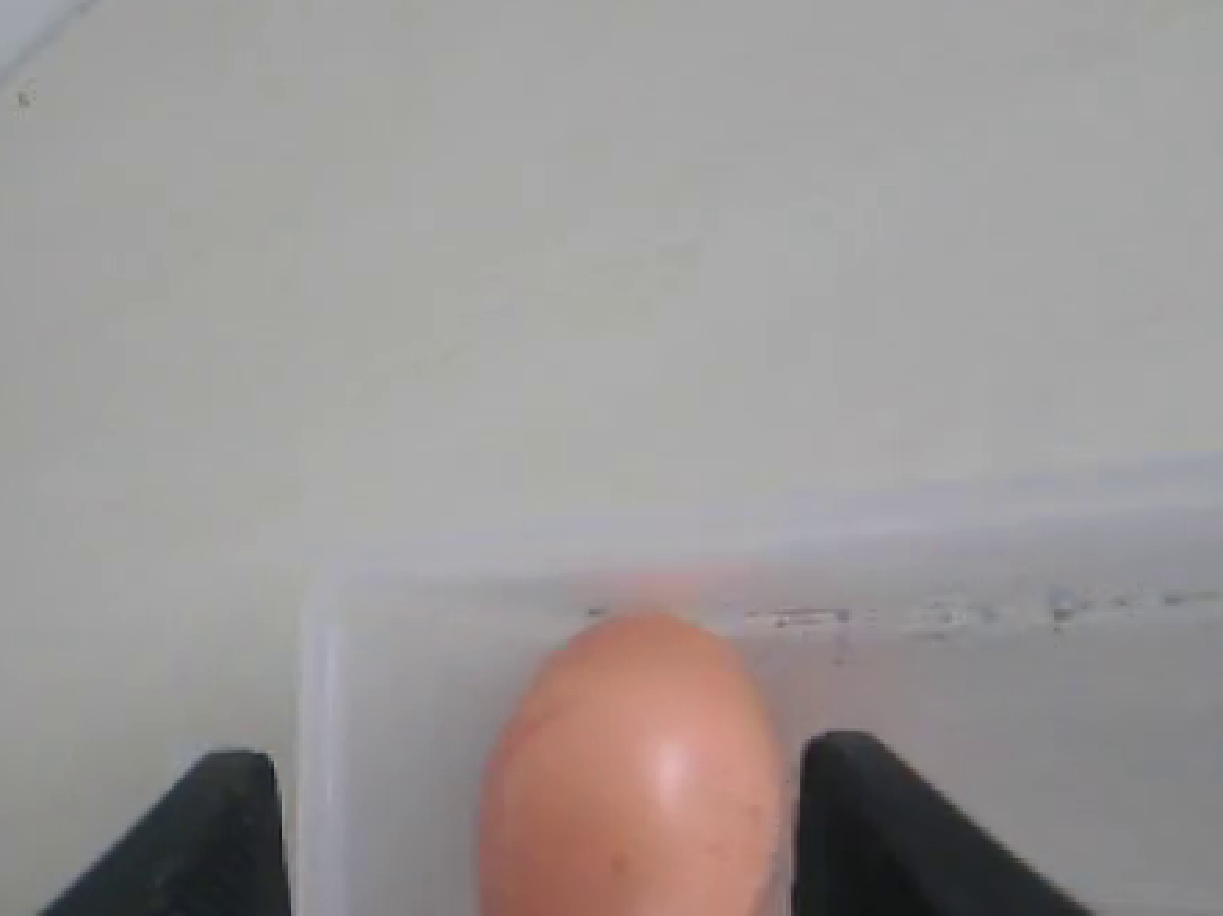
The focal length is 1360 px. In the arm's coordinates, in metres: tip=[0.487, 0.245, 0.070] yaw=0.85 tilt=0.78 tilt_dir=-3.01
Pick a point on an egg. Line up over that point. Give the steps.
Egg: at (632, 823)
Spot straight below the gripper: (922, 766)
Error right in the image ~ -0.021 m
Error up in the image ~ -0.005 m
Image right, in the arm's axes = (cos(yaw), sin(yaw)) = (cos(0.85), sin(0.85)) = (0.660, 0.751)
Image up, in the arm's axes = (-sin(yaw), cos(yaw)) = (-0.751, 0.660)
Move = error right * image right + error up * image up = -0.021 * (0.660, 0.751) + (-0.005) * (-0.751, 0.660) = (-0.010, -0.019) m
New position = tip + move = (0.487, 0.245) + (-0.010, -0.019) = (0.477, 0.226) m
Distance to move = sqrt((-0.010)**2 + (-0.019)**2) = 0.021 m
Lined up before the move (within 0.02 m)? 0.021 >= 0.02, so no
